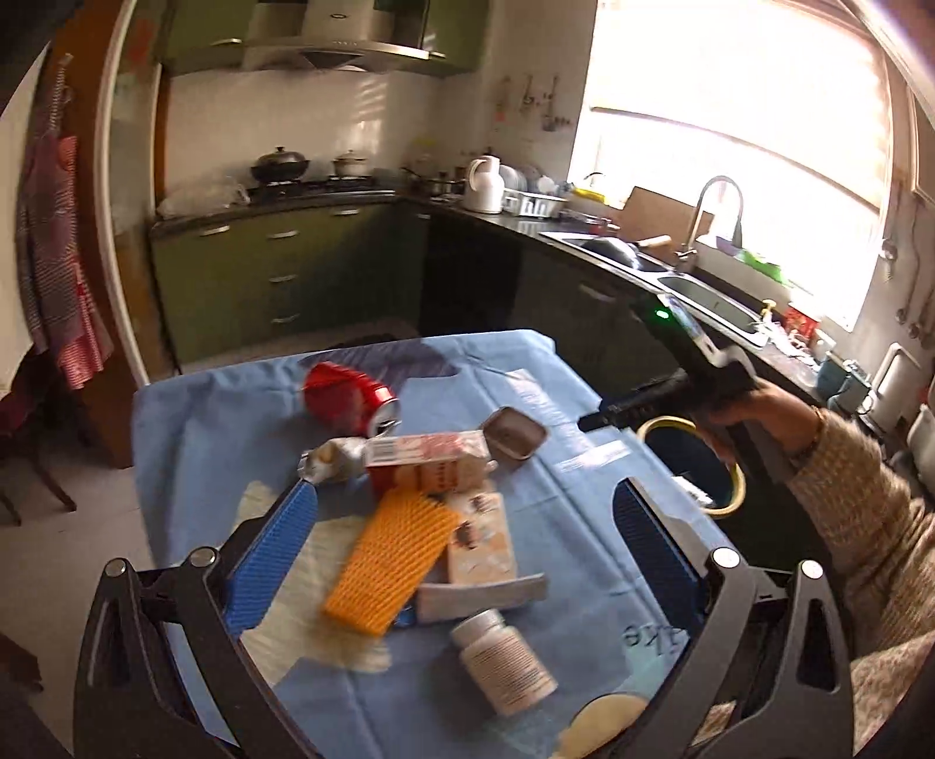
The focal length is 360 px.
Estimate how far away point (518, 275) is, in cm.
121.3
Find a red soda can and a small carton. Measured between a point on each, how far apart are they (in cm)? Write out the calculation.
Red soda can: at (355, 404), depth ≈ 37.3 cm
Small carton: at (439, 462), depth ≈ 32.6 cm
Difference across the image ≈ 10.6 cm
Depth difference = 37.3 - 32.6 = 4.7 cm
Straight-line distance = sqrt(difference across the image^2 + depth difference^2) = sqrt(10.6^2 + 4.7^2) = 11.6 cm
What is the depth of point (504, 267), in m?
1.260
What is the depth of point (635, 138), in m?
1.227
